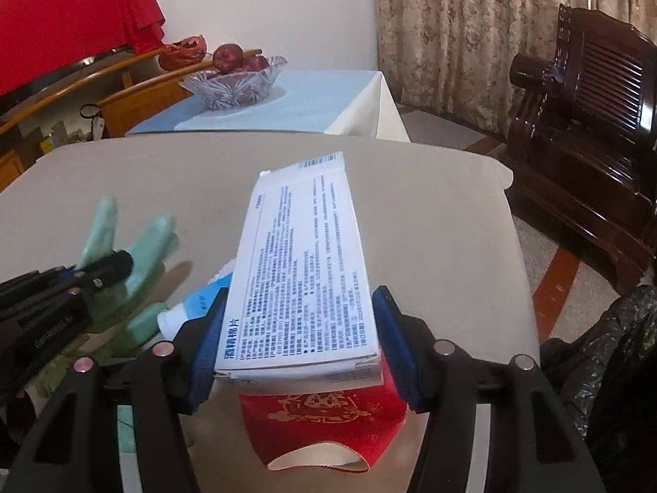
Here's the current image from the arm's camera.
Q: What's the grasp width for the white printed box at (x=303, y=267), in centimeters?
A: 5.4 centimeters.
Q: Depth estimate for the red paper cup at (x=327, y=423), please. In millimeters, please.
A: 95 millimeters.
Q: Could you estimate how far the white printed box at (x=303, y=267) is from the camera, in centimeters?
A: 11.1 centimeters.
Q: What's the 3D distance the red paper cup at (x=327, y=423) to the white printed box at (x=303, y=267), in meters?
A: 0.066 meters.
